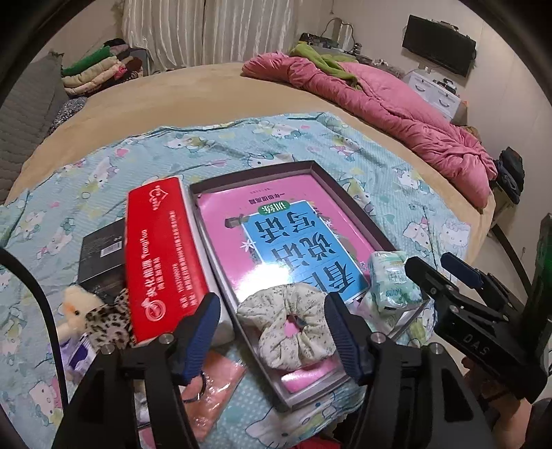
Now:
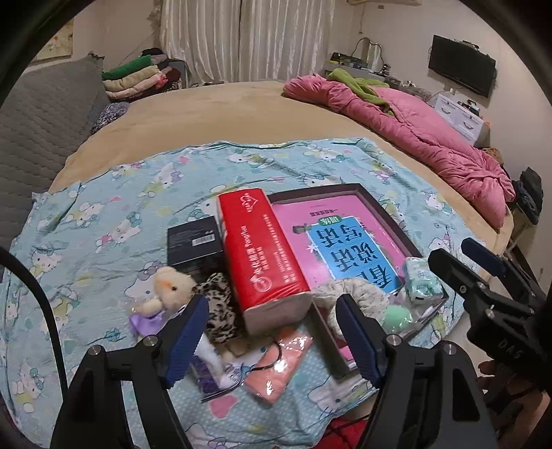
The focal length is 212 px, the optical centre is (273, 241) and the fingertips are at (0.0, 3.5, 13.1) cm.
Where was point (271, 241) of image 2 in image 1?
[173, 249]
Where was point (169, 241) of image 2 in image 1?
[82, 253]
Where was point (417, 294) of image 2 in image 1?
[386, 303]
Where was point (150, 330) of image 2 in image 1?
[66, 359]
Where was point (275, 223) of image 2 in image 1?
[183, 223]
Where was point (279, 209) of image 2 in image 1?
[208, 200]
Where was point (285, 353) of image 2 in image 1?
[209, 385]
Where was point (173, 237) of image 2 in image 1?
[86, 247]
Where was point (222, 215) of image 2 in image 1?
[127, 217]
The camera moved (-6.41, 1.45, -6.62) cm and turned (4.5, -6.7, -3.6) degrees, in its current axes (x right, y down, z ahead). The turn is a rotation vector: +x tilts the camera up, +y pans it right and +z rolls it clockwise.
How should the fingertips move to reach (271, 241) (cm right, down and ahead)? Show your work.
Match in image 1: (173, 249)
Lens distortion: too large to triangulate
Estimated depth ≈ 23.9 cm
Right of the camera = (x − centre x) × depth ÷ focal length = (271 − 273) × 23.9 ÷ 212 = -0.2 cm
Down from the camera = (y − centre y) × depth ÷ focal length = (241 − 241) × 23.9 ÷ 212 = 0.0 cm
Offset = (right, down, depth) − fingertips = (-0.2, 0.0, 23.9) − (0.0, 3.5, 13.1) = (-0.2, -3.5, 10.8) cm
Would the fingertips close on that exact spot? no
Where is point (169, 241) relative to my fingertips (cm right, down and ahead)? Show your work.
Match in image 1: (82, 253)
Lens distortion: too large to triangulate
Estimated depth ≈ 26.4 cm
Right of the camera ≈ -14.2 cm
Down from the camera ≈ 0.0 cm
Offset = (right, down, depth) − fingertips = (-14.2, 0.0, 26.4) − (0.0, 3.5, 13.1) = (-14.2, -3.5, 13.3) cm
Would the fingertips close on that exact spot? no
